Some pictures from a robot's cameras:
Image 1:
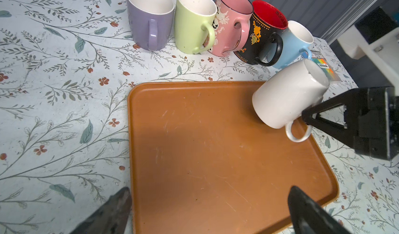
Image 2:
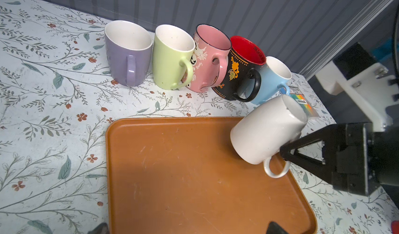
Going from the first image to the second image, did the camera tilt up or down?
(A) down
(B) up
(B)
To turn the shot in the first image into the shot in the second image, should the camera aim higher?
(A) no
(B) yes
(B)
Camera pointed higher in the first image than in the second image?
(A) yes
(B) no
(B)
